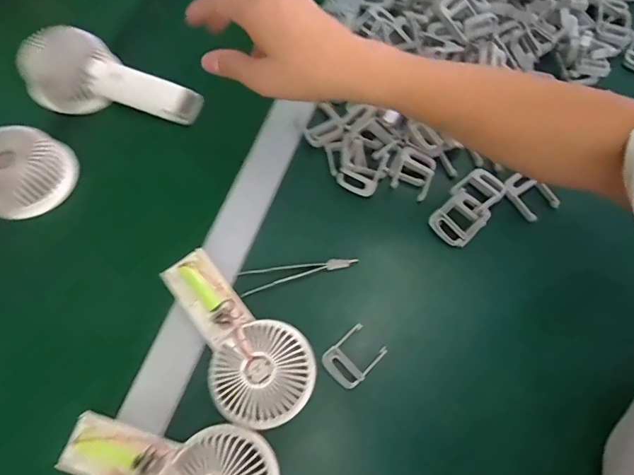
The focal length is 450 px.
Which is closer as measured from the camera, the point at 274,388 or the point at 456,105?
the point at 456,105

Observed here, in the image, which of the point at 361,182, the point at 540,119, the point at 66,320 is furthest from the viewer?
the point at 66,320

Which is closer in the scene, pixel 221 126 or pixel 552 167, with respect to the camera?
pixel 552 167

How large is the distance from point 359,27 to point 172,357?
1.341 feet

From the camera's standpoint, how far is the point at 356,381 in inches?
15.57

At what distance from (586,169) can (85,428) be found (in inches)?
17.45

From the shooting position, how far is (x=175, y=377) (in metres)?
0.423

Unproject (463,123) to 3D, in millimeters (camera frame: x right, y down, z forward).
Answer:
(112, -87, 337)

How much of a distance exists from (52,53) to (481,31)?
0.452m

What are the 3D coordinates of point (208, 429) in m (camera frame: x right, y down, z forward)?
(-0.090, 0.160, 0.385)

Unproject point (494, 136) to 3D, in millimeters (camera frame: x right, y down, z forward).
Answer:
(137, -78, 339)

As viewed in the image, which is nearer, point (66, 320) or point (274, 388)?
point (274, 388)

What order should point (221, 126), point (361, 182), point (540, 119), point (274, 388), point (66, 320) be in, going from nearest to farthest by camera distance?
point (540, 119) < point (274, 388) < point (361, 182) < point (66, 320) < point (221, 126)

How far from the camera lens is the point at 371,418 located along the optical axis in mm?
570

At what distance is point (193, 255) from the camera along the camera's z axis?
416 millimetres

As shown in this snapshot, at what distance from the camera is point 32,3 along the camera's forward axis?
1.978 ft

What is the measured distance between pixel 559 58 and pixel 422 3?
174 millimetres

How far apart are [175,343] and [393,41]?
1.280 ft

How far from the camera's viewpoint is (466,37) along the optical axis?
479 millimetres

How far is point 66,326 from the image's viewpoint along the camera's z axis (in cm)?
50.6

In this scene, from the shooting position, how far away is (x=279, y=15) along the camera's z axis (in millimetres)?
324

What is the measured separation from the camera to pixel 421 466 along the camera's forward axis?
54.8 centimetres

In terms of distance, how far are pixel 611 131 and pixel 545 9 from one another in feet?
0.837
